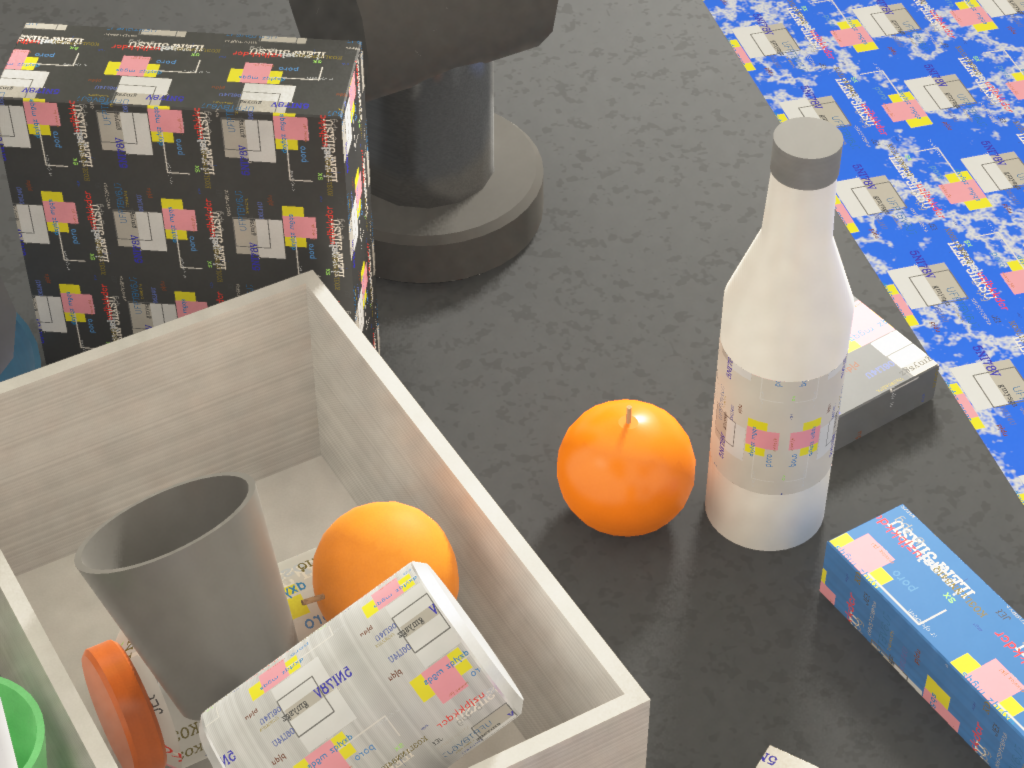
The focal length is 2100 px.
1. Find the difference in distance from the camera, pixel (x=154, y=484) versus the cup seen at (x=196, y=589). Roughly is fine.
~0.21m
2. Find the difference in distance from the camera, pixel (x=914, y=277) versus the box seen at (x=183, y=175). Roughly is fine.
~1.57m
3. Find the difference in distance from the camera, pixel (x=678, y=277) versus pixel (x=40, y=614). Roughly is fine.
~0.18m
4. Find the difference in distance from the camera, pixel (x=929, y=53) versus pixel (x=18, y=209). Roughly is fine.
~1.90m
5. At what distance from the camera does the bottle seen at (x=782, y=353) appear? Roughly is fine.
~0.95m
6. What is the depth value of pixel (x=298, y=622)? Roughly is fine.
~0.92m
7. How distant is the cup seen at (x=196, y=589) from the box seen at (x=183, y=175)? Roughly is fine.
~0.24m
